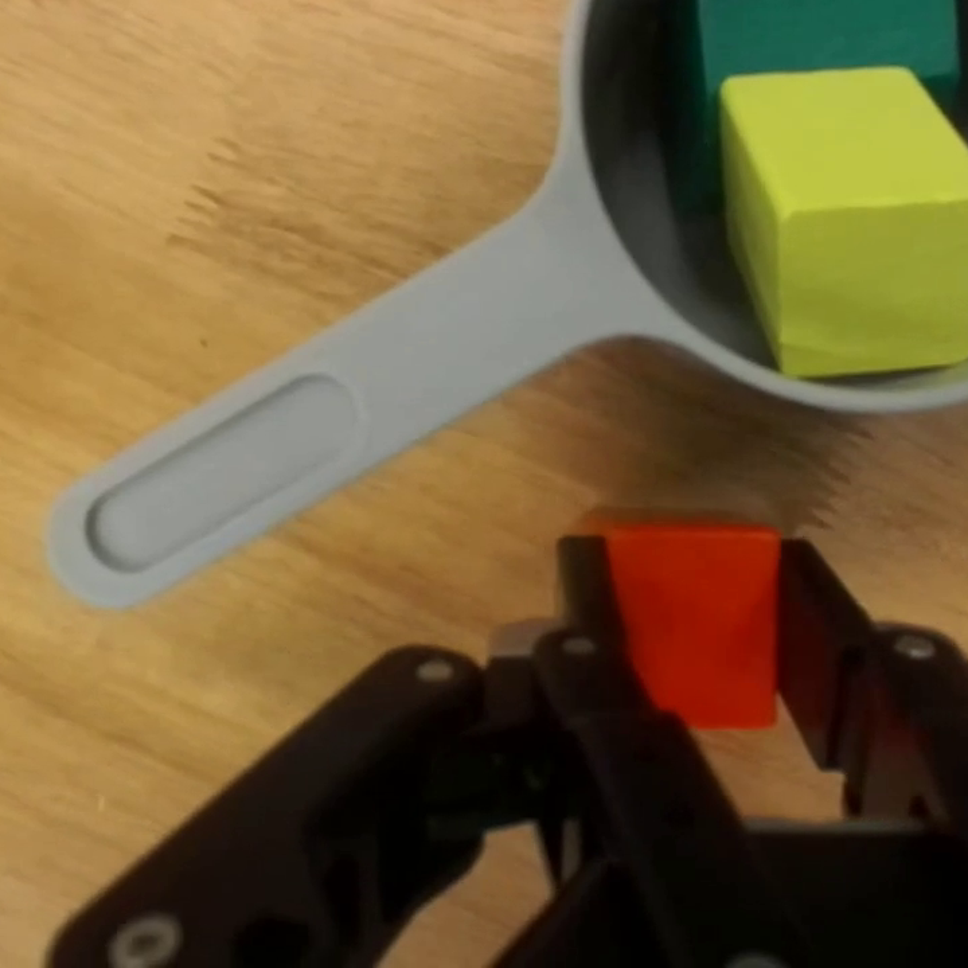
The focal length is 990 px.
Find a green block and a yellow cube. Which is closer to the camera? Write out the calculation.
Green block: at (820, 42), depth: about 14.2 cm
Yellow cube: at (862, 190), depth: about 12.2 cm
Compare the depths: 12.2 < 14.2
Closer: yellow cube
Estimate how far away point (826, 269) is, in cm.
12.6
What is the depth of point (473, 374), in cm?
12.8
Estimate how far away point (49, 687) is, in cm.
18.9
